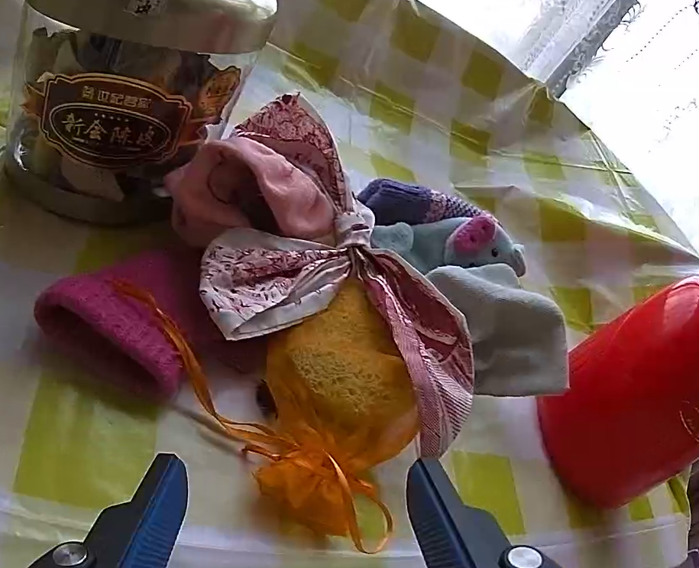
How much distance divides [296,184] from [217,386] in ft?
0.359

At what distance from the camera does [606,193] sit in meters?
0.550

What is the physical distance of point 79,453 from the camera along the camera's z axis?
0.156 metres

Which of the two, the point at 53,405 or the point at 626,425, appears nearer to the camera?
the point at 53,405

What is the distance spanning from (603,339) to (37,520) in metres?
0.361

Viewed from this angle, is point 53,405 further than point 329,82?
No

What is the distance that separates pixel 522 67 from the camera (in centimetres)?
61.3

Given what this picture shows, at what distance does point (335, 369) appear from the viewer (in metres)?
0.223

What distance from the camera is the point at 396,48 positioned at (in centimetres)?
52.6

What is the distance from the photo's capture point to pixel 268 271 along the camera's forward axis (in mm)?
228

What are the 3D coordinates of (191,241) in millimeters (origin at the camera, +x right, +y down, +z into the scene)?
(-82, -23, 236)

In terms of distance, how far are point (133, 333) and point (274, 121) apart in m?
0.157

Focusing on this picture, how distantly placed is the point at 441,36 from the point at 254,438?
1.783 feet

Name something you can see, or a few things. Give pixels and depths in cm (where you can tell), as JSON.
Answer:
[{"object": "grey sock", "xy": [509, 324], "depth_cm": 29.3}, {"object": "plush pig", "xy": [471, 240], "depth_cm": 32.7}, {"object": "pink sock", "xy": [257, 186], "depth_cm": 23.2}, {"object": "orange mesh pouch", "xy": [341, 378]}, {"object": "pink patterned bow", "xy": [303, 263], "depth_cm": 24.1}, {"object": "magenta knit cuff", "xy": [112, 324], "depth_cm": 17.1}]

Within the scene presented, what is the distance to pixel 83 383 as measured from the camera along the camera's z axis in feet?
0.580

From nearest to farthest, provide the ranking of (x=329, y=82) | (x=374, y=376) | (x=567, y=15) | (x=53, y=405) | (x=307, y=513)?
(x=53, y=405) < (x=307, y=513) < (x=374, y=376) < (x=329, y=82) < (x=567, y=15)

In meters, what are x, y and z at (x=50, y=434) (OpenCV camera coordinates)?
(-0.119, 0.058, 0.154)

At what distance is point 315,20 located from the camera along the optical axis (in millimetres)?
478
